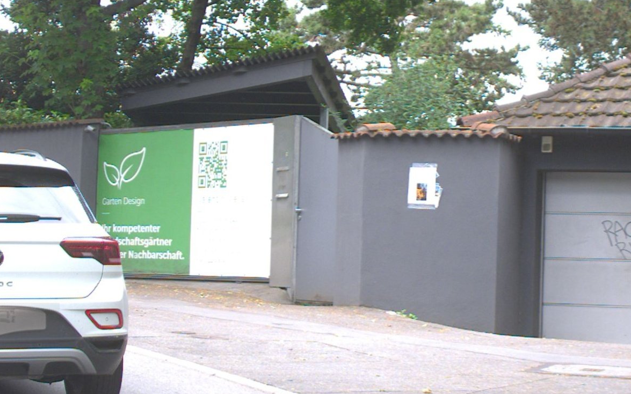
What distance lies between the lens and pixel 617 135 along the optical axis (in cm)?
1939

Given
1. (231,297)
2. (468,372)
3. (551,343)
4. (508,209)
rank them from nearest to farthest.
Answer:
(468,372) → (551,343) → (508,209) → (231,297)

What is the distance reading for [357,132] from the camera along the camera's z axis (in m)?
23.3

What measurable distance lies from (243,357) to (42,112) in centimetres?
1497

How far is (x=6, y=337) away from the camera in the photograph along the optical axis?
950 centimetres

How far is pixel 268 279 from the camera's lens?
22.3 m

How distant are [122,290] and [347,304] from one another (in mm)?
10633

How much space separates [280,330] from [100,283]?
721cm

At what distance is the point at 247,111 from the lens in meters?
26.1

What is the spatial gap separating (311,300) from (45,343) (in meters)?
12.0

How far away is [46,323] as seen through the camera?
375 inches

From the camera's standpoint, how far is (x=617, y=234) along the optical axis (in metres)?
20.1

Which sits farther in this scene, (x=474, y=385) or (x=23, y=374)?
(x=474, y=385)

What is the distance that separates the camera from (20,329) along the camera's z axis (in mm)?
9514

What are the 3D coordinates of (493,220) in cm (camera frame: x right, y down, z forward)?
(187, 24, 1929)

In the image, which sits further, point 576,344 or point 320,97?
point 320,97

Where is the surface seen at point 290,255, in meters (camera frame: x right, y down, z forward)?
(-0.29, 0.69, 21.77)

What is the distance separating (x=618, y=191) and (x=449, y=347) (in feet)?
16.2

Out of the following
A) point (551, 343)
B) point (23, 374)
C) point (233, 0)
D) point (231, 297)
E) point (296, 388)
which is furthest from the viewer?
point (233, 0)

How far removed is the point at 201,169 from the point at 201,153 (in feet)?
0.72

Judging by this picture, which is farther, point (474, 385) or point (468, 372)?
point (468, 372)

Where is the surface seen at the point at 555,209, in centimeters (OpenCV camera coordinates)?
(265, 14, 2034)

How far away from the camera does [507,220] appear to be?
1925 cm
